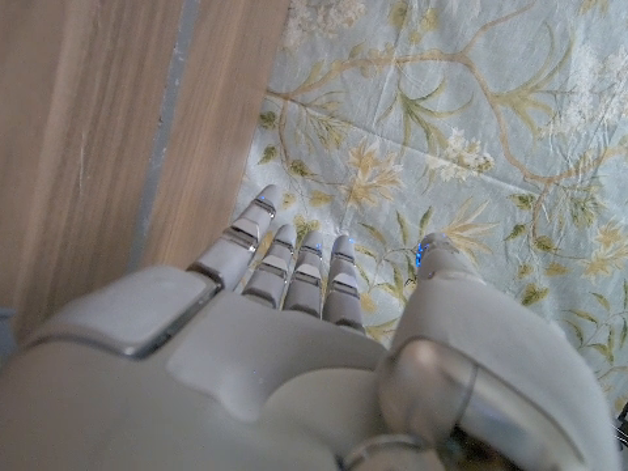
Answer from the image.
**Question:** What's the range from the camera to the spot at (535, 272)?
**Answer:** 19.5in

**Question:** What's the range from the camera to the spot at (67, 55)?
**Answer:** 5.0in

**Question:** What's the range from the camera to the spot at (449, 186)?
**Answer:** 18.3in

**Question:** What's the range from the camera to the spot at (215, 213)?
**Answer:** 15.0in

**Question:** What's the range from the camera to the spot at (237, 156)?
**Answer:** 15.8in

**Question:** What's the range from the camera to the spot at (554, 165)?
**Answer:** 17.5in

**Question:** Q: distance between the spot at (554, 165) and the spot at (449, 186)?
**Answer:** 6.3in

**Question:** depth from camera for the spot at (504, 242)
**Answer:** 19.0in

